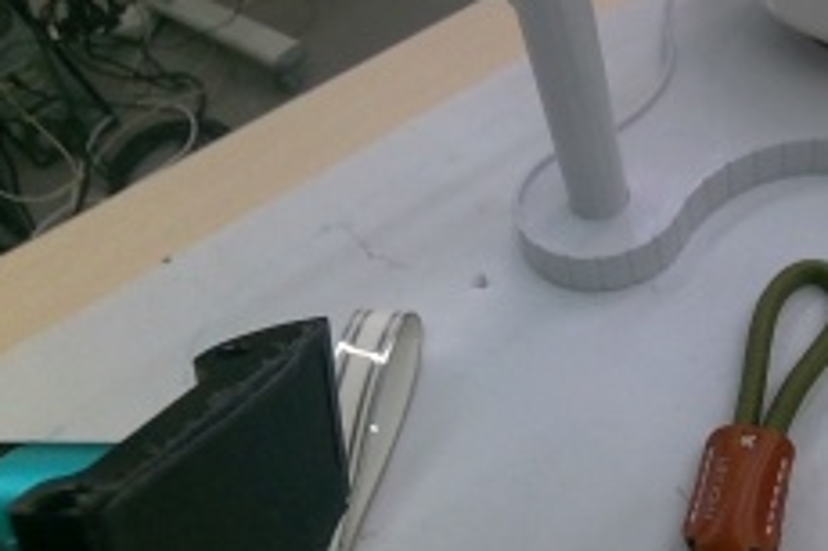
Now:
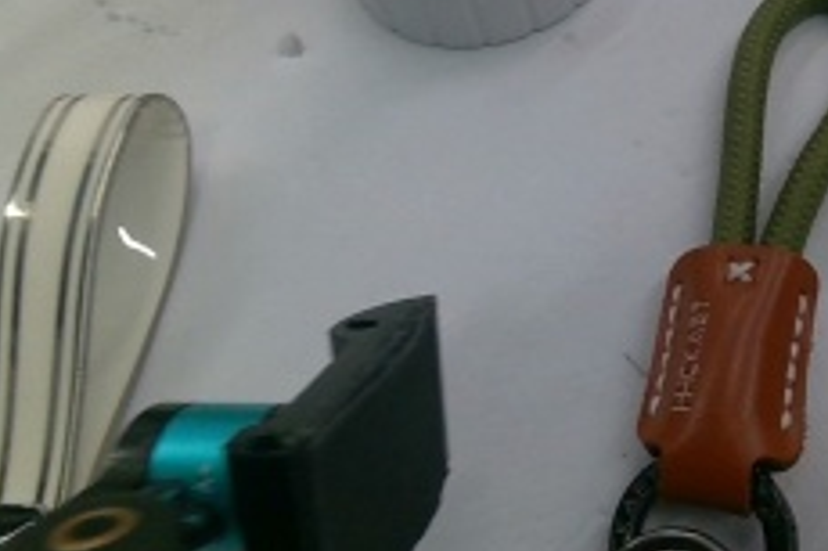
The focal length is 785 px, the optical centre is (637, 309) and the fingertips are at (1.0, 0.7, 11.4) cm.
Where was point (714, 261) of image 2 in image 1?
[734, 434]
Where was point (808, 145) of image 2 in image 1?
[796, 367]
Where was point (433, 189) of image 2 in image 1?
[565, 379]
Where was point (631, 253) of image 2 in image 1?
[685, 427]
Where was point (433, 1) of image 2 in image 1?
[575, 265]
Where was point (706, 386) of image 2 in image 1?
[724, 507]
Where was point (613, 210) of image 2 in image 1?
[675, 399]
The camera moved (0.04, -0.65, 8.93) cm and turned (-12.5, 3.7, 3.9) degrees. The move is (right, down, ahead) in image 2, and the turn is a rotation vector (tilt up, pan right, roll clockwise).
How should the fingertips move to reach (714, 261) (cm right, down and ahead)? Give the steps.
Match in image 1: (734, 434)
Lens distortion: small
With the camera's turn undone = (734, 434) rotated by (12.5, -3.7, -3.9) degrees = (684, 256)
Disparity in x = 684 − 714 = -30 px
Pixels from centre = 684 − 637 = 47 px
Depth = (focal length × move right − pixels from centre × move ahead) / disparity = (785 × 0.04 − 47 × 8.93) / (-30) = (31.4 − 419.71) / (-30) = -388.31 / (-30) = 12.9 cm
Right of the camera = (x − centre x) × depth / focal length = (714 − 637) × 12.9 / 785 = 1.3 cm
Down from the camera = (y − centre y) × depth / focal length = (261 − 309) × 12.9 / 785 = -0.8 cm
From the fingertips = (right, down, depth) − fingertips = (1.3, -0.8, 12.9) − (1.0, 0.7, 11.4) = (0.3, -1.5, 1.5) cm
Would the fingertips close on that exact spot? no
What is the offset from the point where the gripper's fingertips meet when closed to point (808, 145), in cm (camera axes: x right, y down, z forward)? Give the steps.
Match in image 1: (796, 367)
Lens distortion: small
With the camera's turn undone = (796, 367) rotated by (12.5, -3.7, -3.9) degrees = (743, 186)
Disparity in x = 743 − 808 = -65 px
Pixels from centre = 743 − 637 = 106 px
Depth = (focal length × move right − pixels from centre × move ahead) / disparity = (785 × 0.04 − 106 × 8.93) / (-65) = (31.4 − 946.58) / (-65) = -915.18 / (-65) = 14.1 cm
Right of the camera = (x − centre x) × depth / focal length = (808 − 637) × 14.1 / 785 = 3.1 cm
Down from the camera = (y − centre y) × depth / focal length = (145 − 309) × 14.1 / 785 = -2.9 cm
From the fingertips = (right, down, depth) − fingertips = (3.1, -2.9, 14.1) − (1.0, 0.7, 11.4) = (2.1, -3.6, 2.7) cm
Would the fingertips close on that exact spot? no
